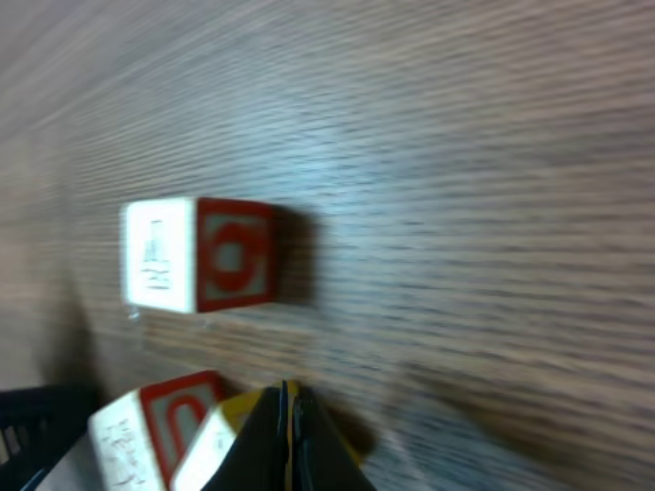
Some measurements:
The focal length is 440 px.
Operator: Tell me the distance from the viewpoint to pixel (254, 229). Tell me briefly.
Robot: 12.2 cm.
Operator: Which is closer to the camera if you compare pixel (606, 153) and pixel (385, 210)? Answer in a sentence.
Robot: Pixel (606, 153) is in front.
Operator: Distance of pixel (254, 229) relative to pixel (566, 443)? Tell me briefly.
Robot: 8.6 cm or so.
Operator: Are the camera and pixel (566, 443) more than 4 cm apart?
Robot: Yes.
